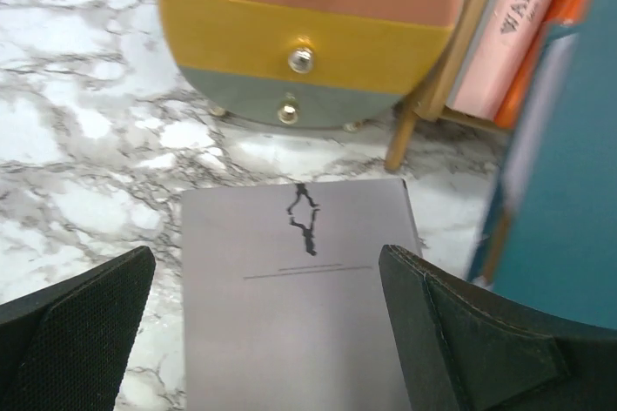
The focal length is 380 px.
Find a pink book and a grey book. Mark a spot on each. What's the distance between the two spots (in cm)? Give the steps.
Pink book: pixel (510, 43), depth ~ 27.8 cm
Grey book: pixel (290, 336), depth ~ 25.1 cm
Difference across the image ~ 26.5 cm
Depth difference = 27.8 - 25.1 = 2.7 cm
Distance = sqrt(difference across the image**2 + depth difference**2) = sqrt(26.5**2 + 2.7**2) = 26.6 cm
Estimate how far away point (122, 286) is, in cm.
12.0
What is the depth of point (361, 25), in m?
0.28
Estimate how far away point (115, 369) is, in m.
0.12
